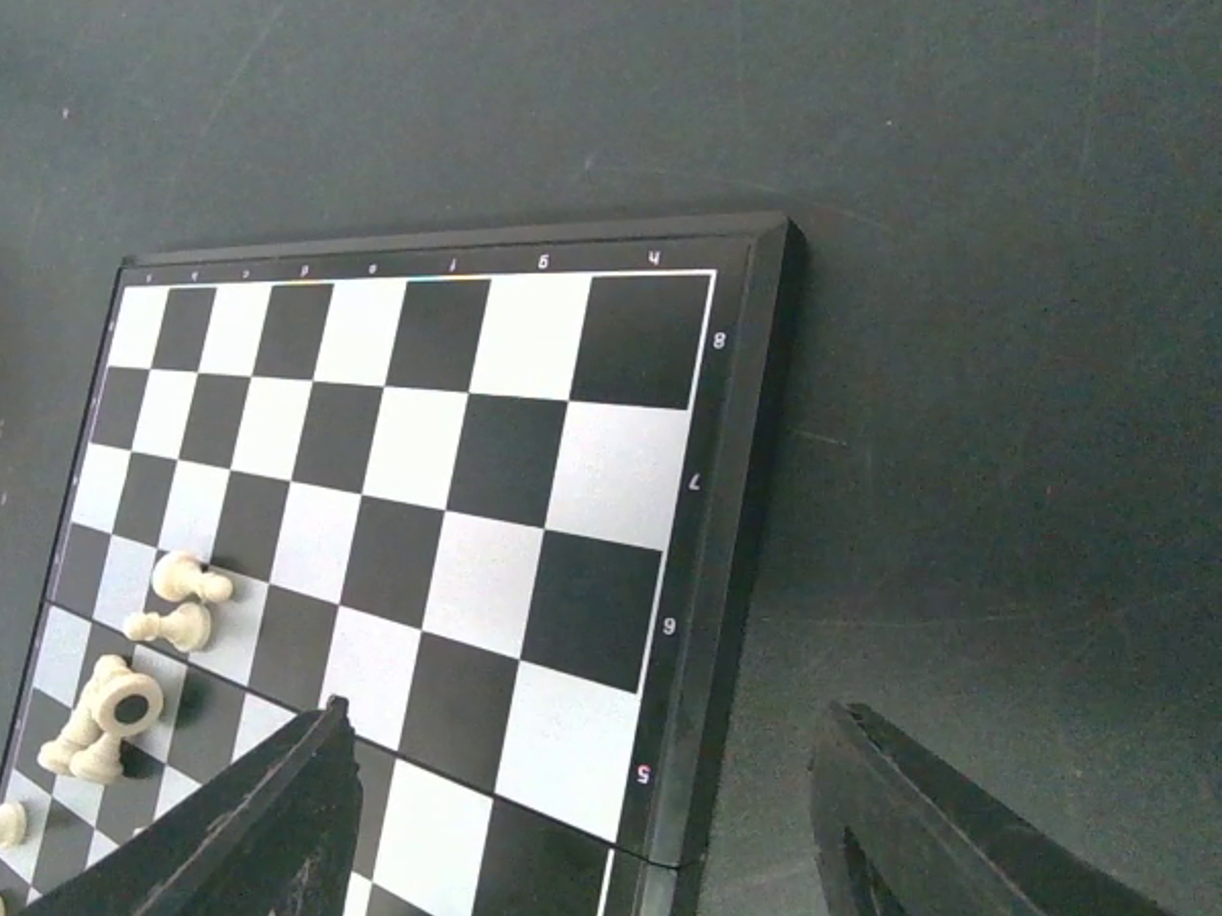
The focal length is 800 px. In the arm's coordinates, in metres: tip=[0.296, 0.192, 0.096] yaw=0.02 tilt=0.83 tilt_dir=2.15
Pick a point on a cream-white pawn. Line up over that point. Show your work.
Cream-white pawn: pixel (1, 827)
Spot straight below the gripper: (794, 706)
Error right in the image ≈ -0.284 m
Error up in the image ≈ -0.050 m
Image right, in the arm's axes = (cos(yaw), sin(yaw)) = (cos(0.02), sin(0.02)) = (1.000, 0.020)
Image up, in the arm's axes = (-sin(yaw), cos(yaw)) = (-0.020, 1.000)
Move = error right × image right + error up × image up = -0.284 × (1.000, 0.020) + (-0.050) × (-0.020, 1.000) = (-0.283, -0.056) m
Goal = tip + move = (0.296, 0.192) + (-0.283, -0.056) = (0.013, 0.136) m
Distance to move = √((-0.283)² + (-0.056)²) = 0.288 m
Already lined up (within 0.02 m)? 0.288 ≥ 0.02, so no
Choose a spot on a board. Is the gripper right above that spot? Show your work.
Board: pixel (462, 460)
Spot straight below the gripper: (794, 706)
Error right in the image ≈ -0.078 m
Error up in the image ≈ 0.061 m
Image right, in the arm's axes = (cos(yaw), sin(yaw)) = (cos(0.02), sin(0.02)) = (1.000, 0.020)
Image up, in the arm's axes = (-sin(yaw), cos(yaw)) = (-0.020, 1.000)
Move = error right × image right + error up × image up = -0.078 × (1.000, 0.020) + 0.061 × (-0.020, 1.000) = (-0.079, 0.059) m
Goal = tip + move = (0.296, 0.192) + (-0.079, 0.059) = (0.217, 0.251) m
Distance to move = √((-0.079)² + 0.059²) = 0.099 m
Lined up (within 0.02 m)? 0.099 ≥ 0.02, so no
